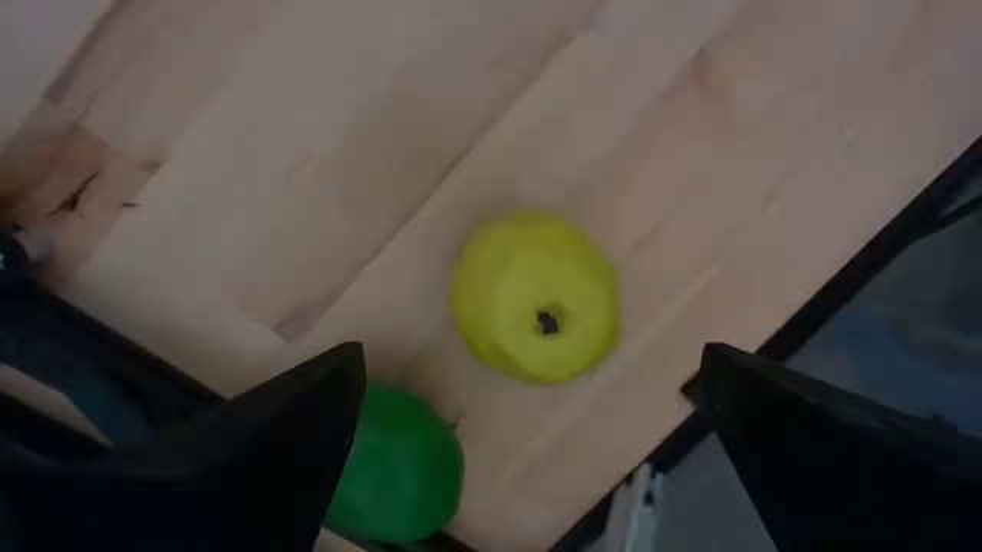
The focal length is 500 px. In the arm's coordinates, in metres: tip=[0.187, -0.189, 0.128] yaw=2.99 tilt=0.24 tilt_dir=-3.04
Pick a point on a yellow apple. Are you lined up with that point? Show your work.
Yellow apple: pixel (536, 296)
Spot straight below the gripper: (460, 255)
Gap right in the picture ≈ 0.024 m
Gap up in the picture ≈ -0.011 m
Picture right, in the arm's axes = (cos(yaw), sin(yaw)) = (cos(2.99), sin(2.99)) = (-0.989, 0.151)
Picture up, in the arm's axes = (-sin(yaw), cos(yaw)) = (-0.151, -0.989)
Move = gap right · picture right + gap up · picture up = 0.024 · (-0.989, 0.151) + (-0.011) · (-0.151, -0.989) = (-0.022, 0.015) m
New position = tip + move = (0.187, -0.189) + (-0.022, 0.015) = (0.165, -0.174) m
Distance to move = √((-0.022)² + 0.015²) = 0.027 m
Lined up (within 0.02 m)? 0.027 ≥ 0.02, so no
